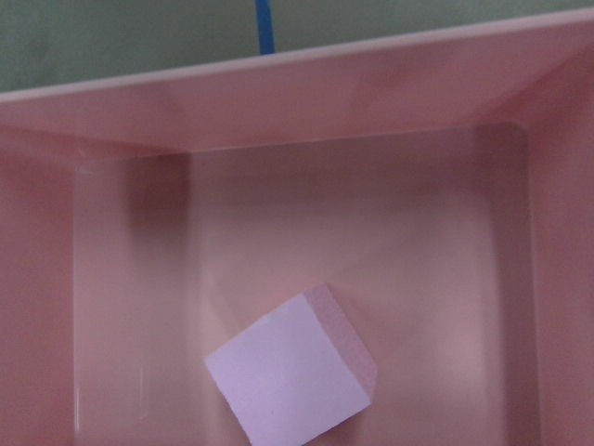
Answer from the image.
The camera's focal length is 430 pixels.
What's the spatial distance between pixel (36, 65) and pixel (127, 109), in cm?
17 cm
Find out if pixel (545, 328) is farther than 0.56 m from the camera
nope
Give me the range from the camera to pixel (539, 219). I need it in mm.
232 mm
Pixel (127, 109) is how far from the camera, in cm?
22 cm
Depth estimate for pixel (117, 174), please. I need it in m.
0.31 m
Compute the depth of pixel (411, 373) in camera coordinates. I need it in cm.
25 cm
